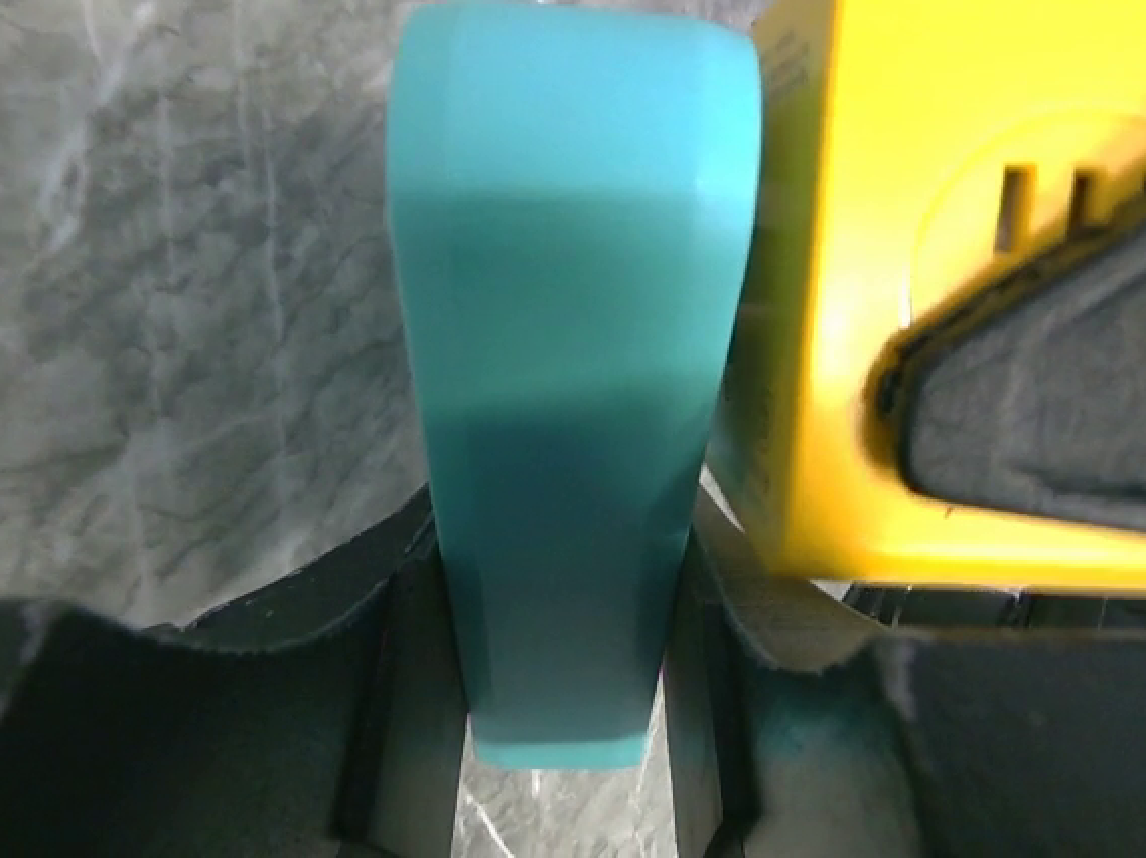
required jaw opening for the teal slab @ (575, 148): 1.1 inches
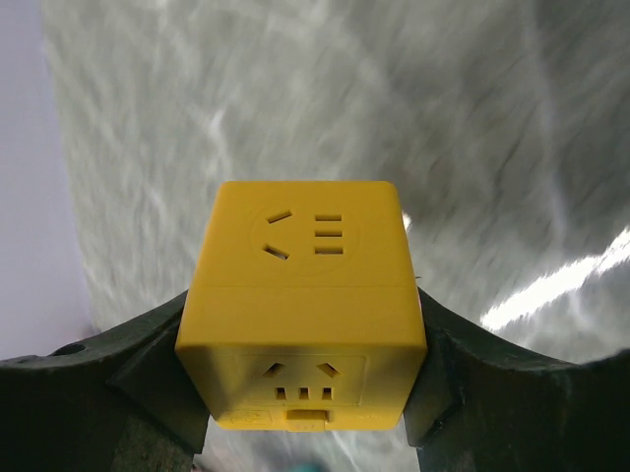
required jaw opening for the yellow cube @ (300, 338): 2.2 inches
